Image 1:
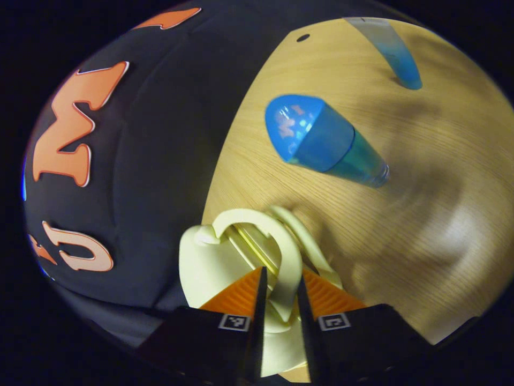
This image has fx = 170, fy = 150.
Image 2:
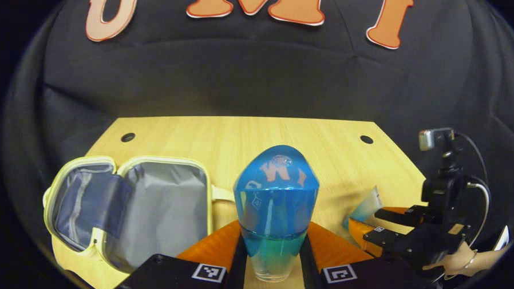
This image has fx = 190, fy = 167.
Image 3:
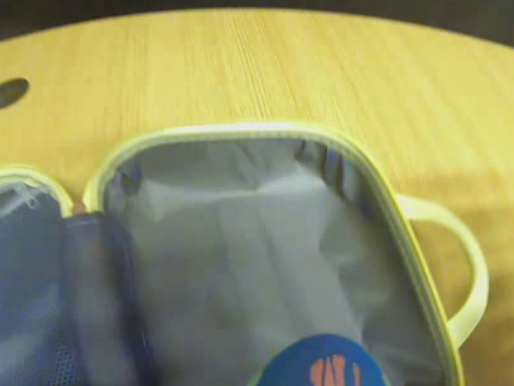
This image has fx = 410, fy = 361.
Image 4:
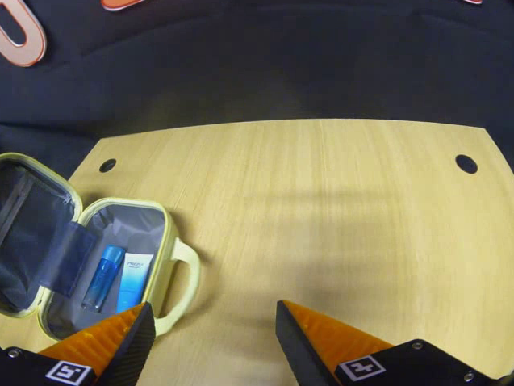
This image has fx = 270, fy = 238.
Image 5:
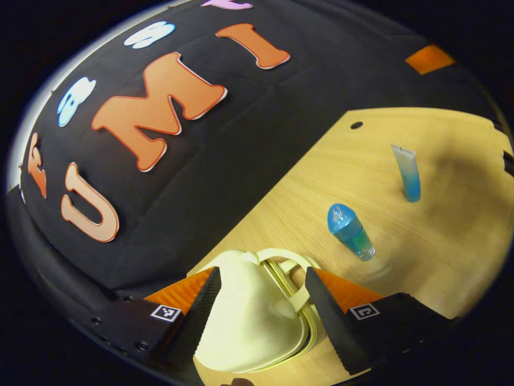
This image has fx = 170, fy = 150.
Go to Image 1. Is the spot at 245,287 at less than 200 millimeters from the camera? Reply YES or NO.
YES.
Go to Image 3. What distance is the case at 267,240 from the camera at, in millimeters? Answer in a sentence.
The case at 267,240 sits about 289 millimeters away.
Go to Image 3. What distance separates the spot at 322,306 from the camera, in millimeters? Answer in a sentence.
It's about 261 millimeters away.
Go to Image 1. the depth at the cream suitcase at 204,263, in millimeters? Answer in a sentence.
That's 175 millimeters.
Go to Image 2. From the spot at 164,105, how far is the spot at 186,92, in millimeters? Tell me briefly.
About 115 millimeters, straight-line.
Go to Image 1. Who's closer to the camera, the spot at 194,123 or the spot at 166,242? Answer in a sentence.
The spot at 194,123 is in front.
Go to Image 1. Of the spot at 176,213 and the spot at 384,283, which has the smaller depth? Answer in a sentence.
Pretty sure it's the spot at 384,283.
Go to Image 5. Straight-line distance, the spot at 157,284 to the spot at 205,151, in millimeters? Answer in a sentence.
I'd say 734 millimeters.
